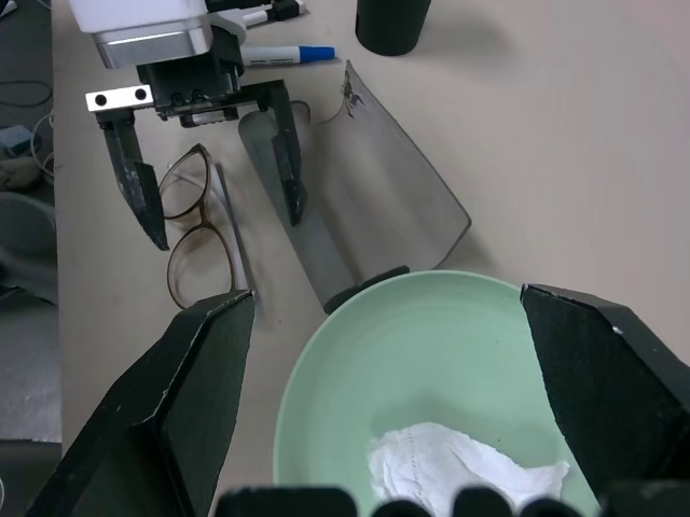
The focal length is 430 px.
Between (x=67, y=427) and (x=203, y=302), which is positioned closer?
(x=203, y=302)

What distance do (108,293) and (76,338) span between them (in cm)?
2.8

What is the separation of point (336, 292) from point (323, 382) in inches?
2.00

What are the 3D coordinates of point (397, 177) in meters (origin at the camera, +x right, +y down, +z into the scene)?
(0.037, -0.055, 0.278)

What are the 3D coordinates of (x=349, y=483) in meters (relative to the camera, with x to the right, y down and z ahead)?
(0.004, 0.105, 0.201)

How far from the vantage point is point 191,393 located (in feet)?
0.22

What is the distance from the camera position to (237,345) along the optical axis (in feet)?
0.30

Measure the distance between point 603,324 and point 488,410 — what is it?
0.17m

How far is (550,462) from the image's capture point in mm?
213

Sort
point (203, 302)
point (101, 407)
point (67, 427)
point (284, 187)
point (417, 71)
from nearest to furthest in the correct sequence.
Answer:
point (101, 407)
point (203, 302)
point (67, 427)
point (284, 187)
point (417, 71)

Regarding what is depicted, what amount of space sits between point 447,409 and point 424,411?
13 millimetres

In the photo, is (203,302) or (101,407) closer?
(101,407)

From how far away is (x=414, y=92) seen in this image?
0.32 meters

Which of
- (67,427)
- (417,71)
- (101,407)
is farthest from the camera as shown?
(417,71)

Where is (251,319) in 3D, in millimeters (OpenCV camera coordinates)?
(-22, 14, 103)

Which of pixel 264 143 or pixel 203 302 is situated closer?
pixel 203 302

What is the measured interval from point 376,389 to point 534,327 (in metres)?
0.13

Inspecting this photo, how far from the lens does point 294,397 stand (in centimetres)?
20.7

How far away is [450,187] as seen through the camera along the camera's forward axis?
0.925 feet

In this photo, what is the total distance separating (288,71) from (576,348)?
303 mm

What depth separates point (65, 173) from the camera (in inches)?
10.39

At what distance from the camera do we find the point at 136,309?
0.23 metres

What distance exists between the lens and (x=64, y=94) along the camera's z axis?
0.963ft
